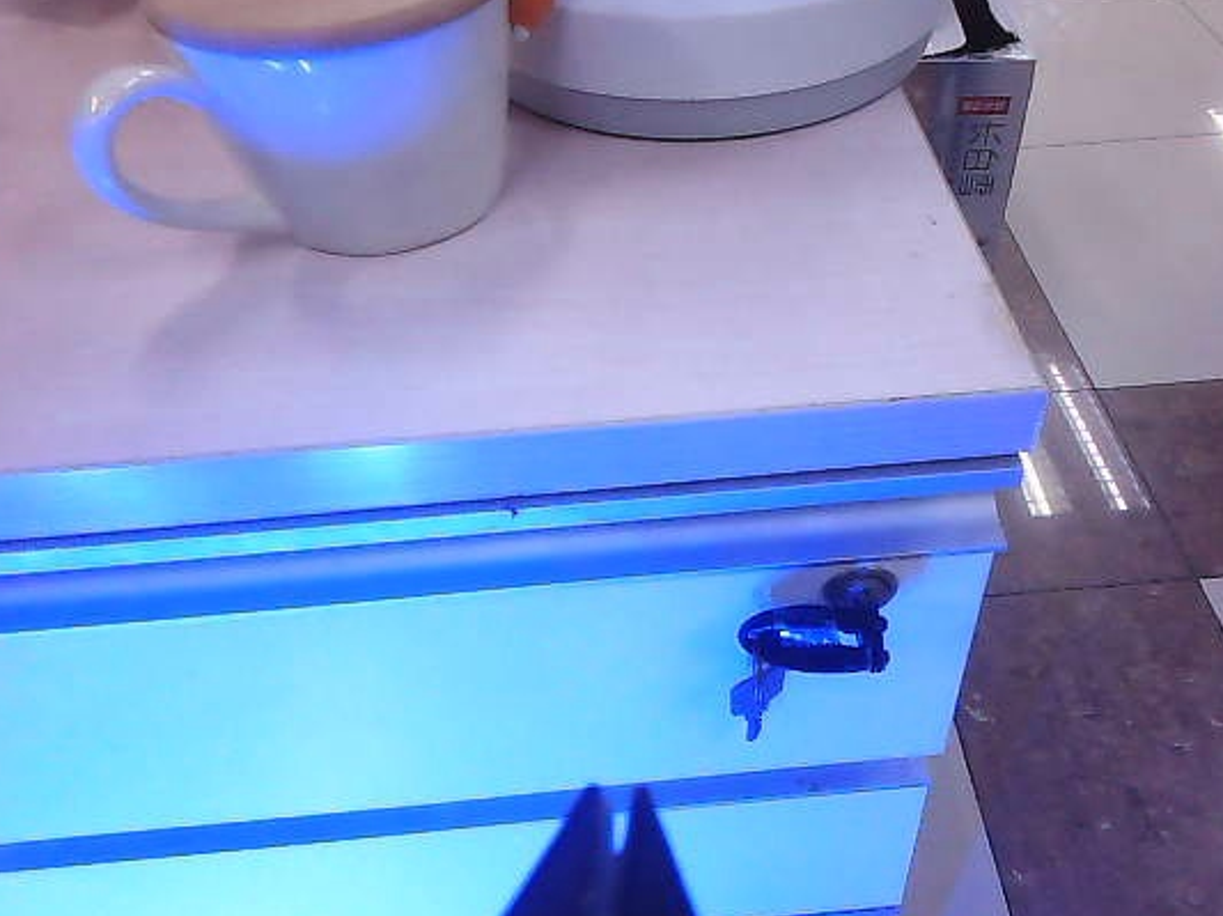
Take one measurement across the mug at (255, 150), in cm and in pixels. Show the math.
True size ≈ 11.8 cm
Edges: (84, 176), (506, 112)
Size in the image = √((506 - 84)² + (176 - 112)²) = 427 px
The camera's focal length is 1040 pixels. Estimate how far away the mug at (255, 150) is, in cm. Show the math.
Distance = focal length · true size / size in the image = 1040 · 11.8 / 427 = 28.7 cm
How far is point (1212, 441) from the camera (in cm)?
132.8
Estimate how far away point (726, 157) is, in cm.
37.3
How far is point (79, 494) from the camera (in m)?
0.27
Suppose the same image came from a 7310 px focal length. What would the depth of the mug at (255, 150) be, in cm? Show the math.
Distance = focal length · true size / size in the image = 7310 · 11.8 / 427 = 202.0 cm
